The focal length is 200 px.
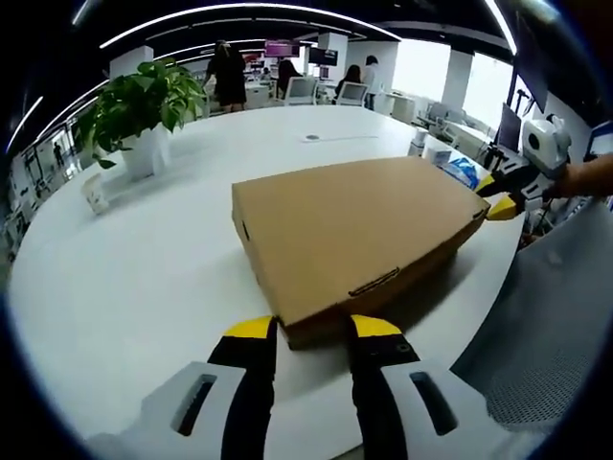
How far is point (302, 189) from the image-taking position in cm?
18.2

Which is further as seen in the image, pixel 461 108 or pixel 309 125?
pixel 461 108

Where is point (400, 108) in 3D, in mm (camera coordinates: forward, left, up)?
(3973, -2110, 2902)

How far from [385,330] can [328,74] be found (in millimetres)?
4390

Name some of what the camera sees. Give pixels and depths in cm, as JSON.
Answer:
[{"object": "desk", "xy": [144, 250], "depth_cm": 22.9}]

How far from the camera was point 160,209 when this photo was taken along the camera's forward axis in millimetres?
299

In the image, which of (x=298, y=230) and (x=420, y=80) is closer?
(x=298, y=230)

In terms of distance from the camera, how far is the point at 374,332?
0.291ft

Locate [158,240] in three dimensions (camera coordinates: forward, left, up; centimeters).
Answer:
(24.8, 24.2, -1.8)

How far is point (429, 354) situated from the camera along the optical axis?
0.16 metres

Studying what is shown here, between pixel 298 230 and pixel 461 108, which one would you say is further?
pixel 461 108

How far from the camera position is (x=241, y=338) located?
8.3 cm

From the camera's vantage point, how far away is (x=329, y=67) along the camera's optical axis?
3.10 meters

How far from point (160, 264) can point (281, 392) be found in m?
0.22

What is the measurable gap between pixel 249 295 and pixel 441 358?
228 millimetres

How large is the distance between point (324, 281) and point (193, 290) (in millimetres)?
175

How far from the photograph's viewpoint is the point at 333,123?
0.73m

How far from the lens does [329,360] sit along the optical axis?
6.40 inches
